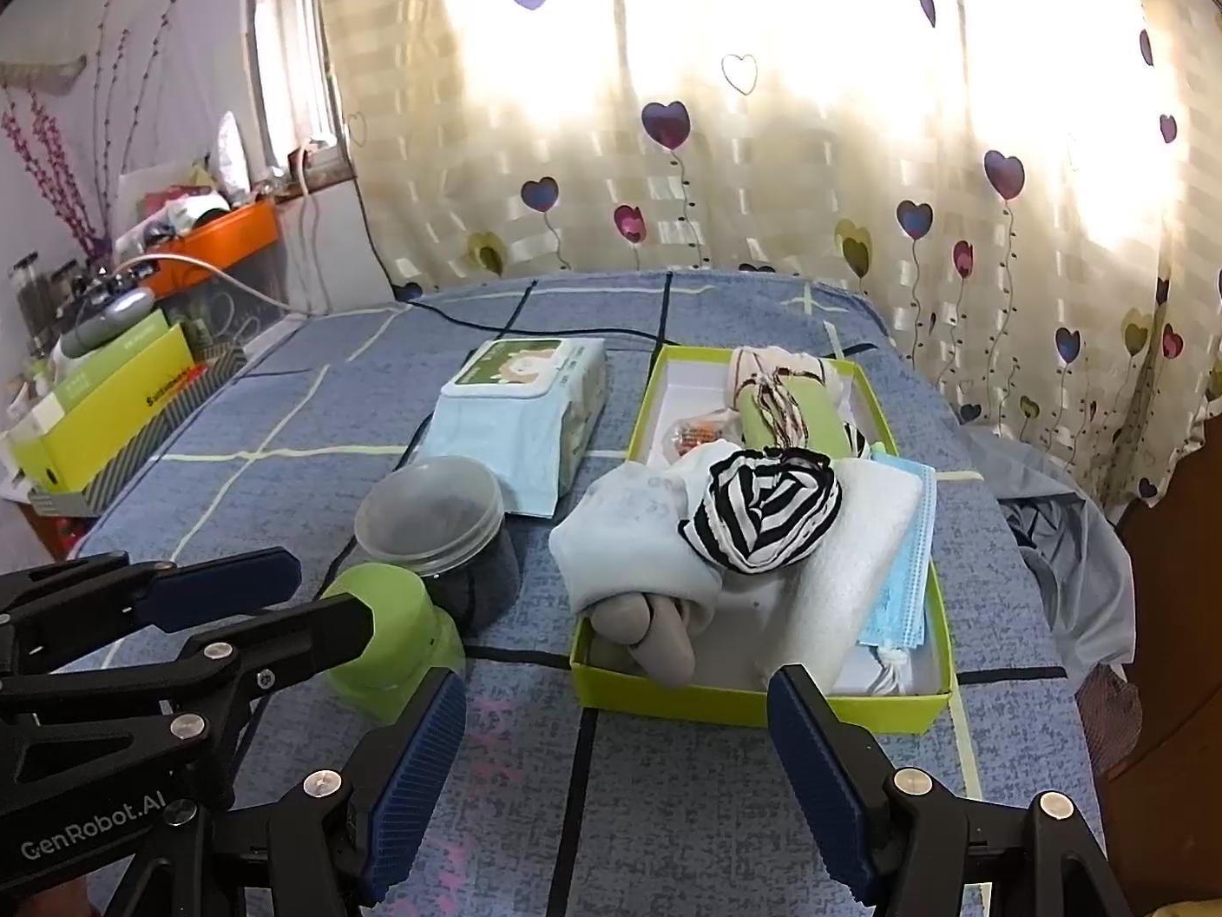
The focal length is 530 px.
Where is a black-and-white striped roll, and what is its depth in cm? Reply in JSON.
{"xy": [771, 506], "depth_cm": 20.0}
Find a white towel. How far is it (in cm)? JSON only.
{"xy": [824, 609], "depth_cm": 19.1}
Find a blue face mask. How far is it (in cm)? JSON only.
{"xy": [896, 620], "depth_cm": 20.5}
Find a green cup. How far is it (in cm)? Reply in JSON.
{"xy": [414, 636], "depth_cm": 18.2}
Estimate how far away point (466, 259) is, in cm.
62.2
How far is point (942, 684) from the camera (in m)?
0.176
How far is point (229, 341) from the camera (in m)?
0.630
